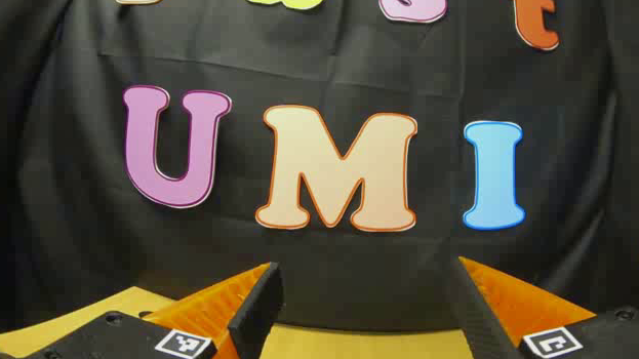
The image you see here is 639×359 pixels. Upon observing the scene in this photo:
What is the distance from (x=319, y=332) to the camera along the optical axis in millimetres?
786

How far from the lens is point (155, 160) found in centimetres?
72.4

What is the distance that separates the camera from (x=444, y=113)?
672 mm

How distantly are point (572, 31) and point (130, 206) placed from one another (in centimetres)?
133.7

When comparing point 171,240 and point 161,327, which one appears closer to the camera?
point 161,327

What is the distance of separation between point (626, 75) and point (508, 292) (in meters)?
0.95

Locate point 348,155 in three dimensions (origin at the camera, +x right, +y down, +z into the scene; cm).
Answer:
(6.0, -5.7, 68.7)

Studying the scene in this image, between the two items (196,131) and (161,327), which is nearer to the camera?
(161,327)

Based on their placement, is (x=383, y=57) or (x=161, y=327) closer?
(x=161, y=327)

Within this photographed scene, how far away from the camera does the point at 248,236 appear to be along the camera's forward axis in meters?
0.73

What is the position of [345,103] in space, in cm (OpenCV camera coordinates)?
(5.3, -18.4, 67.9)

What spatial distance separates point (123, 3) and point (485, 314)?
40.82 inches

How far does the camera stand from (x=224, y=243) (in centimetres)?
73.7

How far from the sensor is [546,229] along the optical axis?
66.2 cm

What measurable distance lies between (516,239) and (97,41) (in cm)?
125.4

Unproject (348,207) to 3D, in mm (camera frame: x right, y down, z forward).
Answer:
(60, 70, 706)

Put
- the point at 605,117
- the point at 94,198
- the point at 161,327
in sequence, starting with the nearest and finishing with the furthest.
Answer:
1. the point at 161,327
2. the point at 605,117
3. the point at 94,198

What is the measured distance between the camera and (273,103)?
68.5 centimetres

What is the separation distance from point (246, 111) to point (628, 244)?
3.170ft

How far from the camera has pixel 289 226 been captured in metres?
0.72

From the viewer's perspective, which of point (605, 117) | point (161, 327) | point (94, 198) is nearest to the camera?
point (161, 327)

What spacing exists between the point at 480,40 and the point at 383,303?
2.507 ft

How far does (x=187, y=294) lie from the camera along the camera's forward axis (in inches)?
30.44
